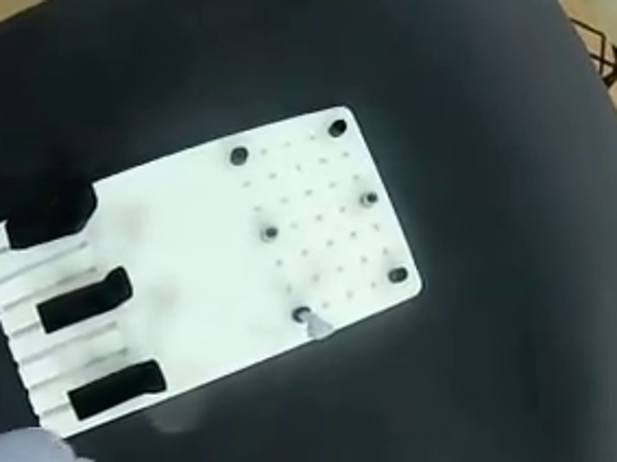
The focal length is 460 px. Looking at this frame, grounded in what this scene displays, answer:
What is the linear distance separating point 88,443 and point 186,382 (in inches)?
3.34

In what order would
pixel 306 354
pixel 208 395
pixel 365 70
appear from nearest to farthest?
pixel 208 395
pixel 306 354
pixel 365 70

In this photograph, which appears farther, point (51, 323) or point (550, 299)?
point (550, 299)

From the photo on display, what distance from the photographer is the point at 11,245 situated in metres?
0.255

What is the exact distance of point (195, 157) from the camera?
0.321 metres

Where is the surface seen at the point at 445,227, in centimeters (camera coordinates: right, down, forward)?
(11.2, -0.5, 36.9)

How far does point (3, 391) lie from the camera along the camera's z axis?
0.844 ft

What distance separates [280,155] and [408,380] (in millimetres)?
195

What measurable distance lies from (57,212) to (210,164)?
0.111 metres

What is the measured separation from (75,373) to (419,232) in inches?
10.91

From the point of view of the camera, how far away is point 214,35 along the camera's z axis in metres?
0.351

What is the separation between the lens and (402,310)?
34.5 cm

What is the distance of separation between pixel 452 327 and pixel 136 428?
254 mm

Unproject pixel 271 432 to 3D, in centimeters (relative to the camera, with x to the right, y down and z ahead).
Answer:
(-2.6, 14.1, 30.2)

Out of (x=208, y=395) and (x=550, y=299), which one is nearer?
(x=208, y=395)

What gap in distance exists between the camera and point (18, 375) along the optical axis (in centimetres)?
26.3

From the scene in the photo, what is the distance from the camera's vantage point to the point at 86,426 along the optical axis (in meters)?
0.266

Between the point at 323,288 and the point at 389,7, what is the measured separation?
279mm

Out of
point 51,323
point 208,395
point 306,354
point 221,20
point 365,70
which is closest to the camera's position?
point 51,323

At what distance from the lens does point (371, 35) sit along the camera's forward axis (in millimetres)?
390

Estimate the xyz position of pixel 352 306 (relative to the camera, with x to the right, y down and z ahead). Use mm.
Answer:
(32, 54, 330)

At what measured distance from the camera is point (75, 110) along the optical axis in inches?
12.24
